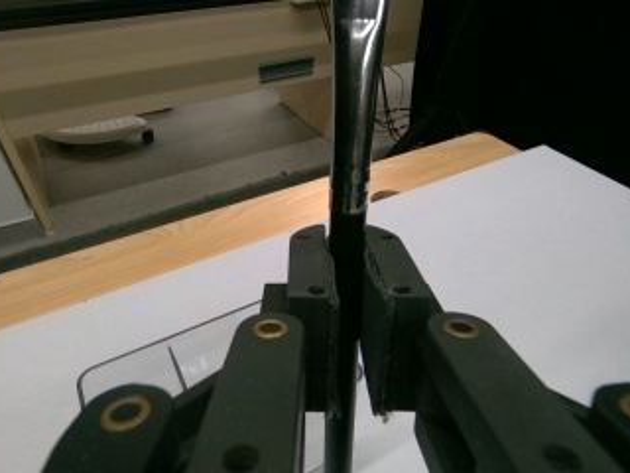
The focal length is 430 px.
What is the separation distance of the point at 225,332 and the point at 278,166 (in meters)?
1.415

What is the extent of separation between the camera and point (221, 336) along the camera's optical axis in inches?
13.19

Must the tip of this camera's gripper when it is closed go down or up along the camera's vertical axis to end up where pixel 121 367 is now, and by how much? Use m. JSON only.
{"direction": "down", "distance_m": 0.089}

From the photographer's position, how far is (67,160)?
1.692 metres

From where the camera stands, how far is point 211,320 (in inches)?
13.43

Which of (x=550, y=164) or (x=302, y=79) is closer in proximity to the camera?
(x=550, y=164)

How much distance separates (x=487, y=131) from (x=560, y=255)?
1.142 m

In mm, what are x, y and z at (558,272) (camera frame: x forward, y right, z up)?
(407, 227, -34)

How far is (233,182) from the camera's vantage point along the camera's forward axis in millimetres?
1614

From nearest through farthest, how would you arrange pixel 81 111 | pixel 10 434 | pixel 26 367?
1. pixel 10 434
2. pixel 26 367
3. pixel 81 111

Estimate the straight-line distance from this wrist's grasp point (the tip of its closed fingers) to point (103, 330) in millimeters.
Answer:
292

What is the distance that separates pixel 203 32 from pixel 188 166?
0.553 m

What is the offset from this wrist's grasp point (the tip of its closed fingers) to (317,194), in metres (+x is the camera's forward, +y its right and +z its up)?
(0.413, -0.002, 0.059)

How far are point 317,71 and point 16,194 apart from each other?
1088mm

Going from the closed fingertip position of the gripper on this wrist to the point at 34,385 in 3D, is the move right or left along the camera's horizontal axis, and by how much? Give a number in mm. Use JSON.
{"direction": "left", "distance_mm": 207}

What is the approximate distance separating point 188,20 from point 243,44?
0.195m

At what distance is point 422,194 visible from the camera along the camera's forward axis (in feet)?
1.643

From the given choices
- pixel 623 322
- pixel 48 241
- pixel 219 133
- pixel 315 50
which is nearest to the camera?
pixel 623 322

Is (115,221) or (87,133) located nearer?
(115,221)

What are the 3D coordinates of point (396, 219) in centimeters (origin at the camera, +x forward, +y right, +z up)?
(46.2, 8.7, 1.8)

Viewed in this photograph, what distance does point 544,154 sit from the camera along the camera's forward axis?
0.580m

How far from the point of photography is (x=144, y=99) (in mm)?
1308

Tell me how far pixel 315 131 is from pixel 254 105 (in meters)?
0.408

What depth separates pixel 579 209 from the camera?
0.485 meters

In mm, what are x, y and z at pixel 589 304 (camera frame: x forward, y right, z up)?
(378, 238, -59)

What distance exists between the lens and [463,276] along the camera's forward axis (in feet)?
1.310

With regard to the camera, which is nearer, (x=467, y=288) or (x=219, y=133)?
(x=467, y=288)
